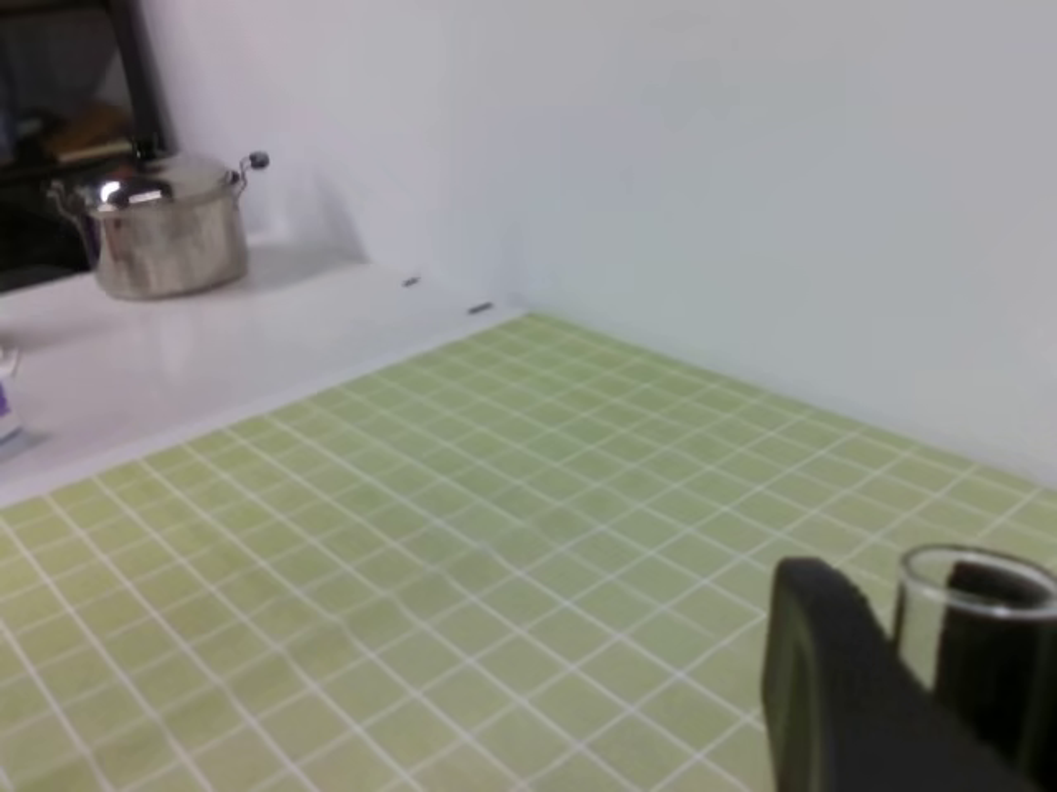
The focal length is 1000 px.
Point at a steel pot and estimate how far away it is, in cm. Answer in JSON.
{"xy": [156, 218], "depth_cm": 123.0}
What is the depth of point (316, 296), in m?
1.229
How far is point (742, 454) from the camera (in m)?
0.820
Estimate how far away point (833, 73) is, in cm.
74.9
